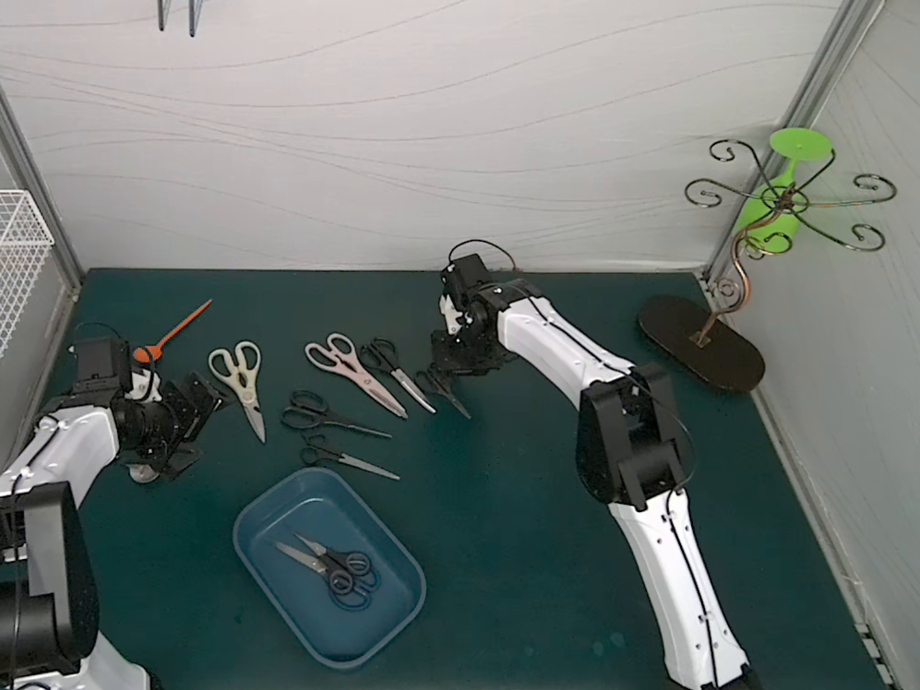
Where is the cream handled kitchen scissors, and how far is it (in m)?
(240, 366), 1.094 m
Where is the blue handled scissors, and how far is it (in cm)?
(363, 591), 86.1 cm
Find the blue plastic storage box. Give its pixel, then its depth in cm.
(316, 505), 94.2 cm
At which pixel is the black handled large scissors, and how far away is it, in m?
(339, 569), 0.873 m
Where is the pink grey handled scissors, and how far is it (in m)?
(337, 353), 1.115 m
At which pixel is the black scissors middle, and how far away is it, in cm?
(306, 411), 104.6 cm
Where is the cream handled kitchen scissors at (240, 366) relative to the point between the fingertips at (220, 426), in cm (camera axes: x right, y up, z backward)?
-0.4, 7.5, -16.5
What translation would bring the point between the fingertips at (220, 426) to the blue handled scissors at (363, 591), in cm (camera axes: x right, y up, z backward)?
19.7, -20.2, 6.7
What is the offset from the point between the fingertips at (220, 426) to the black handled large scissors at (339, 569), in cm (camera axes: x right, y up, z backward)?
16.6, -17.8, 5.5
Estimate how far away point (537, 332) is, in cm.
76.7
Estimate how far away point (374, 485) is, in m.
0.982
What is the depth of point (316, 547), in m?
0.894
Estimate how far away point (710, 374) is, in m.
1.076
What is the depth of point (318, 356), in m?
1.115
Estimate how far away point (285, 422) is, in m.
1.036
